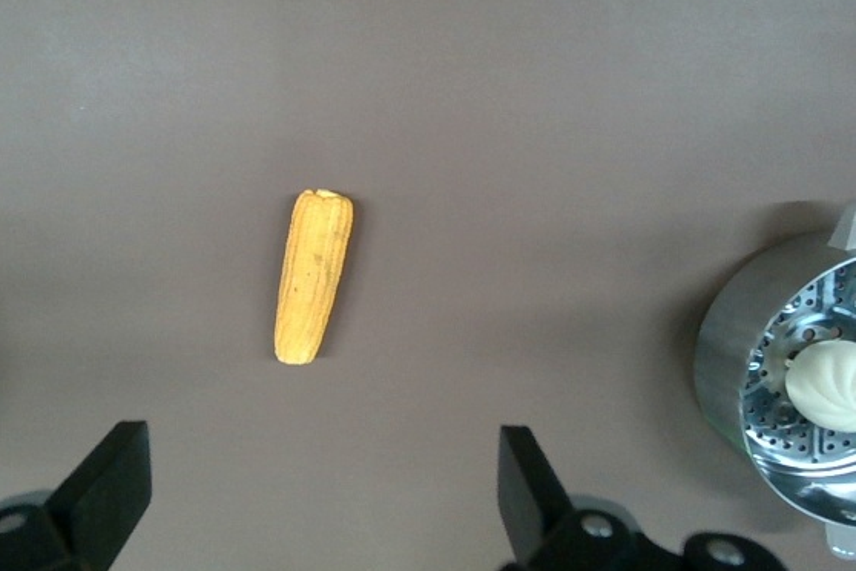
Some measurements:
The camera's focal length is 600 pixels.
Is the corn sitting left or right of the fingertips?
I'm going with left.

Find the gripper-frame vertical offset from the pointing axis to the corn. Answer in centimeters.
Approximately 1.1 cm up.

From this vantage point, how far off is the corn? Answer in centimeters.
The corn sits about 49.5 cm away.

